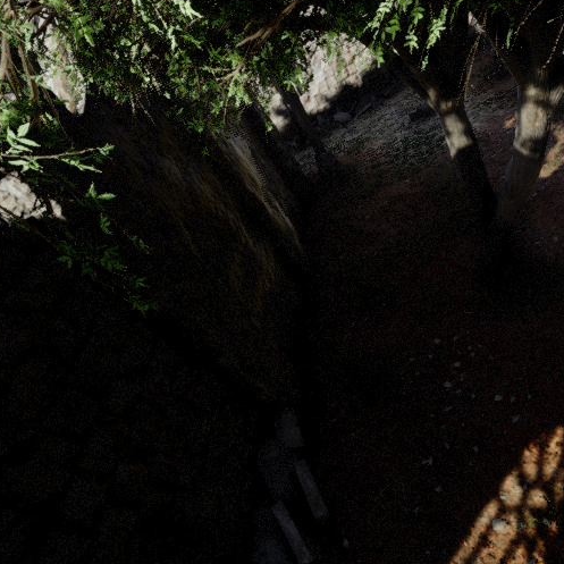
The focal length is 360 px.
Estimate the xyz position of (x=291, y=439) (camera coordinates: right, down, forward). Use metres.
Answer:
(0.16, 2.62, 5.97)

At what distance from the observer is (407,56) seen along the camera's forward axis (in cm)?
460

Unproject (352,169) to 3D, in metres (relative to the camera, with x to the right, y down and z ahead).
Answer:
(2.76, -4.39, 14.21)

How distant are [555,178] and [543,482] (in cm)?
675

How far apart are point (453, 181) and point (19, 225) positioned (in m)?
10.4

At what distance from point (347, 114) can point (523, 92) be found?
630 inches

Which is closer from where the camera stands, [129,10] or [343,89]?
[129,10]

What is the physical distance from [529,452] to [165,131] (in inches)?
307

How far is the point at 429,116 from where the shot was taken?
13980 mm

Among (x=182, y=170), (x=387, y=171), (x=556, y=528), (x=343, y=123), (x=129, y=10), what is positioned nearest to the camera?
(x=129, y=10)

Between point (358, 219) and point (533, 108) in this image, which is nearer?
point (533, 108)

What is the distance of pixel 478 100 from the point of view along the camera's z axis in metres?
12.7

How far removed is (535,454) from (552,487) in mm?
429

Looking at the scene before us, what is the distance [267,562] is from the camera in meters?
4.66

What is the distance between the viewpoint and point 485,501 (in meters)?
4.73

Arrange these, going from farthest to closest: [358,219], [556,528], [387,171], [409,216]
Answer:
[387,171] > [358,219] > [409,216] > [556,528]

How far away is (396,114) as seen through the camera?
52.0 feet

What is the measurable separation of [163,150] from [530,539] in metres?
7.73

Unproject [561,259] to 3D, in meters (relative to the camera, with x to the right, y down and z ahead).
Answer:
(5.22, -0.43, 6.64)

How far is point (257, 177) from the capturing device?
972cm

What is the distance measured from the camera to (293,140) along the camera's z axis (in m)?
19.9

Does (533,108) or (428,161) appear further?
(428,161)

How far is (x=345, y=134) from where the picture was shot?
17.6 meters
